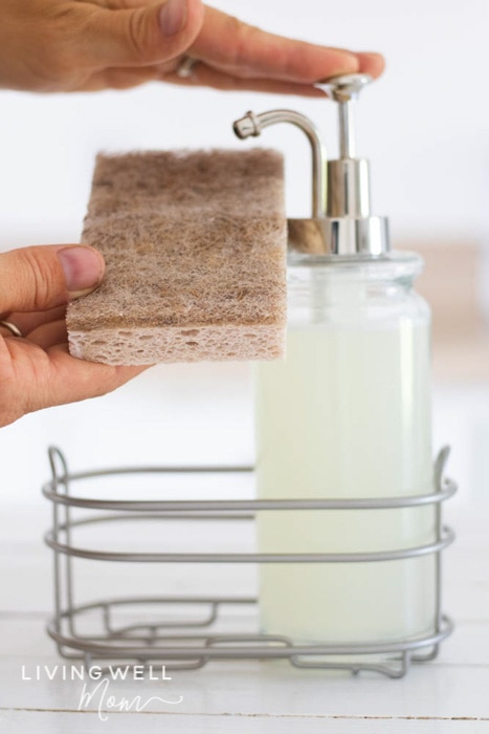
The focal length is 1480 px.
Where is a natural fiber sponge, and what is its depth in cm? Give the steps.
Location: (184, 258)
Endpoints: (126, 363), (253, 149)
Apparent size = sqrt((253 - 126)^2 + (363 - 149)^2) = 249 px
Actual size ≈ 8.3 cm
Depth = focal length * actual size / apparent size = 1480 * 8.3 / 249 = 49.3 cm
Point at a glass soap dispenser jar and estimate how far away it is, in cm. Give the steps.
Location: (343, 414)
Endpoints: (339, 79), (352, 641)
Apparent size = sqrt((352 - 339)^2 + (641 - 79)^2) = 562 px
Actual size ≈ 19.4 cm
Depth = focal length * actual size / apparent size = 1480 * 19.4 / 562 = 51.1 cm
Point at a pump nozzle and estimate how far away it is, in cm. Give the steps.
Location: (332, 179)
Endpoints: (315, 85), (351, 255)
Apparent size = sqrt((351 - 315)^2 + (255 - 85)^2) = 174 px
Actual size ≈ 6.1 cm
Depth = focal length * actual size / apparent size = 1480 * 6.1 / 174 = 51.9 cm
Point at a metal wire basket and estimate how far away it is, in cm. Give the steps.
Location: (200, 611)
Endpoints: (56, 555), (439, 599)
Apparent size = sqrt((439 - 56)^2 + (599 - 555)^2) = 386 px
Actual size ≈ 14.6 cm
Depth = focal length * actual size / apparent size = 1480 * 14.6 / 386 = 56.0 cm
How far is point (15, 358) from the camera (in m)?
0.483
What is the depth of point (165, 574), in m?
0.644
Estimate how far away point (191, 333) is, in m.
0.471
